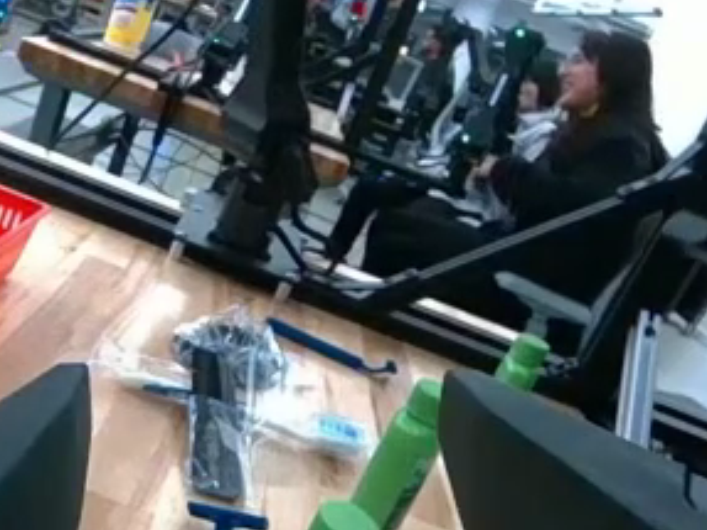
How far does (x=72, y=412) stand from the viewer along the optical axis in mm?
89

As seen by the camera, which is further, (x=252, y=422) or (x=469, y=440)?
(x=252, y=422)

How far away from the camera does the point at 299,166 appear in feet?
2.45

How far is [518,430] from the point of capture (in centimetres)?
9.0

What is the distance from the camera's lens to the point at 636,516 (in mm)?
72

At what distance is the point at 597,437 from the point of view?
0.09 meters

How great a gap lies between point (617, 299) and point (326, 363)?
1.216ft

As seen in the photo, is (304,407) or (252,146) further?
(252,146)

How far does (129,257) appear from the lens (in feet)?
2.14

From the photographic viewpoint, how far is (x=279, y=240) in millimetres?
796

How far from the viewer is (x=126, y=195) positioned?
0.76m

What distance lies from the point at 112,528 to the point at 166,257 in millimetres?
379

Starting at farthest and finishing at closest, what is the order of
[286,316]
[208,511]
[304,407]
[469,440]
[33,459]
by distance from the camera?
[286,316], [304,407], [208,511], [469,440], [33,459]

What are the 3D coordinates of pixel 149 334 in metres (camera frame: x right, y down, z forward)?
(-0.141, 0.047, 0.534)

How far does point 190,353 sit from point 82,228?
0.21 m

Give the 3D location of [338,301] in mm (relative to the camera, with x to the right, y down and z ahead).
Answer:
(-17, 36, 782)

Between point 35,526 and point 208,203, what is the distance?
0.72 m

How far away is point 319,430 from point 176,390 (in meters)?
0.10

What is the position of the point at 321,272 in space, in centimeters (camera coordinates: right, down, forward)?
(-3.5, 0.7, 79.9)

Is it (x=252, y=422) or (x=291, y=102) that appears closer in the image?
(x=252, y=422)

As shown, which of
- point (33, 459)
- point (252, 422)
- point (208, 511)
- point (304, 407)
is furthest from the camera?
point (304, 407)

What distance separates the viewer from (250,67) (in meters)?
0.70

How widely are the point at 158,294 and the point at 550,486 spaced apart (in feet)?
1.80
